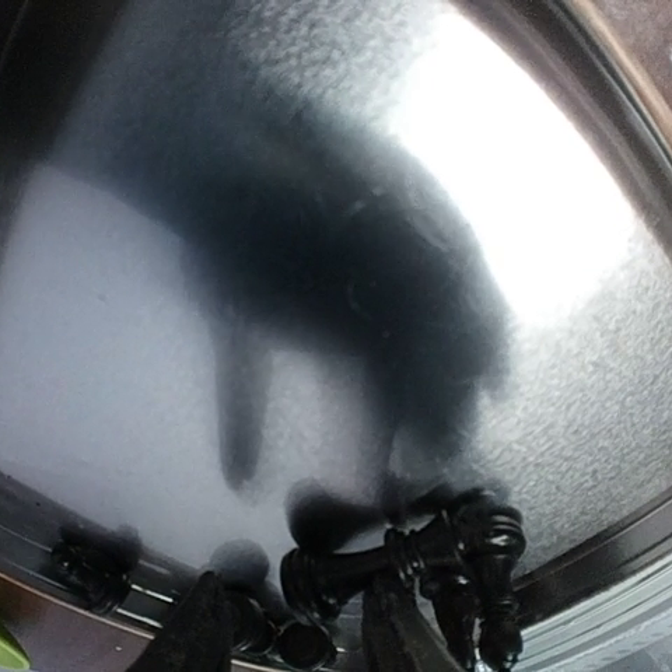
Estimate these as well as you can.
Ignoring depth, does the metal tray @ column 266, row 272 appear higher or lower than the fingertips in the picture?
In the picture, the metal tray @ column 266, row 272 appears higher than the fingertips.
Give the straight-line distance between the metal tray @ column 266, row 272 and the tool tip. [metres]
Something like 0.070 m.
